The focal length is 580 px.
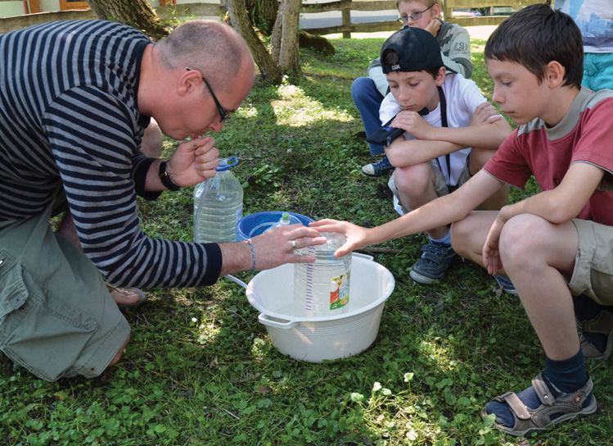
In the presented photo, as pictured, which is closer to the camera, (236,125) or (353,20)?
(236,125)

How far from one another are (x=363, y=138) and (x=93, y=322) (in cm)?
310

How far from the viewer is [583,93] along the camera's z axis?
199 cm

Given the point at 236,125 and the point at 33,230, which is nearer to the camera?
the point at 33,230

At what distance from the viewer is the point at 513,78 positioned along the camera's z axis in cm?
201

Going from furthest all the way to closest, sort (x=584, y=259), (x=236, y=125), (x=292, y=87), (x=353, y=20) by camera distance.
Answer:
1. (x=353, y=20)
2. (x=292, y=87)
3. (x=236, y=125)
4. (x=584, y=259)

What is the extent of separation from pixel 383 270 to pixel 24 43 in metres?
1.61

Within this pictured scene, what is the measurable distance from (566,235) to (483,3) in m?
13.8

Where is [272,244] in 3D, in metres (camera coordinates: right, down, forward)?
(-0.12, 0.08, 2.04)

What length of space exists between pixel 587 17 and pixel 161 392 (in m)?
2.88

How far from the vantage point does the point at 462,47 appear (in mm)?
3816

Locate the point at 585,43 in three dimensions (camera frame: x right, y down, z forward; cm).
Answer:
(151, -97, 312)

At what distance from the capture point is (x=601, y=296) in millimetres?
1952

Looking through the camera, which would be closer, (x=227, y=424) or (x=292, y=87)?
(x=227, y=424)

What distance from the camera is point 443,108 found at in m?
3.00

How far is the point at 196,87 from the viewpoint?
1916 millimetres

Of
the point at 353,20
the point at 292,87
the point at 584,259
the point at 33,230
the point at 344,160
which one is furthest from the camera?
the point at 353,20

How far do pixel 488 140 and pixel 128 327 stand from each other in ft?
6.07

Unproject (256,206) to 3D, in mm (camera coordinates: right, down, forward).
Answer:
(-321, -108, 3711)

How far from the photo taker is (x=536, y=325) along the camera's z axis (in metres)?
1.94

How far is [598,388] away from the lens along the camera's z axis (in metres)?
2.11

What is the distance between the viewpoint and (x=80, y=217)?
1804 mm

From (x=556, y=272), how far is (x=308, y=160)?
2.69m
